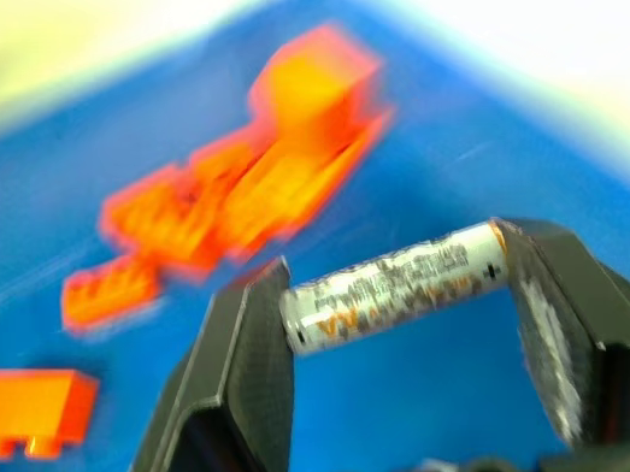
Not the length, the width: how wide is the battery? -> Somewhere near 1.4 cm.
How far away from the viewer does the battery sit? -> 9.2 cm.
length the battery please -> I make the battery about 4.6 cm.
